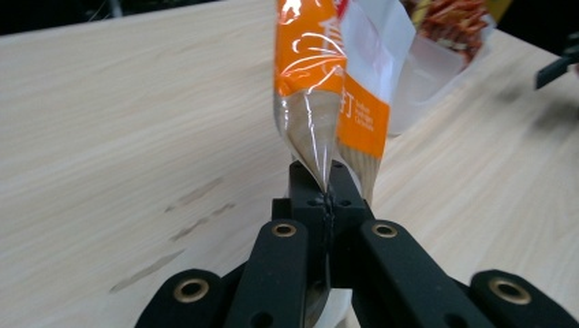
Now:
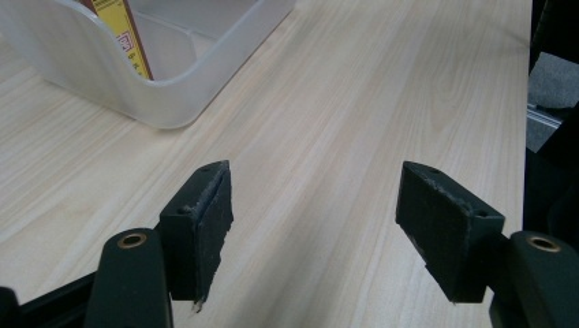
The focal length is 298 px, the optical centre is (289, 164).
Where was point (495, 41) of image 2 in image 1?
out of view
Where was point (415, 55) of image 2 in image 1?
[561, 136]
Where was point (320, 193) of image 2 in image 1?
[486, 201]
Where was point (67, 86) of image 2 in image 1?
hidden
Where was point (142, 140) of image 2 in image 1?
hidden
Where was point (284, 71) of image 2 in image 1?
[458, 120]
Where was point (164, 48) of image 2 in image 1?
[406, 85]
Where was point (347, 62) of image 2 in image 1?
[504, 126]
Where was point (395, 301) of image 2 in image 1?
[544, 282]
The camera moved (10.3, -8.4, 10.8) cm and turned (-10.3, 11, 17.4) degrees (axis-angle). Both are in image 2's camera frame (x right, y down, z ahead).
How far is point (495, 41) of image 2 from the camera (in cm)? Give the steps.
Same point in image 1: out of view, so can't triangulate
Estimated depth ≈ 31.6 cm
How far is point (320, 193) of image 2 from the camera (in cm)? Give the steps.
Same point in image 1: (486, 201)
Lens distortion: small
Without the rotation = (486, 201) rotated by (10.3, -11, -17.4) degrees = (408, 100)
Parallax in y = 100 - 193 = -93 px
Pixels from centre = 100 - 164 = -64 px
Depth = (focal length × move down - pixels from centre × move ahead) / parallax = (298 × (-8.4) - (-64) × 10.8) / (-93) = (-2503.2 - (-691.2)) / (-93) = -1812 / (-93) = 19.5 cm
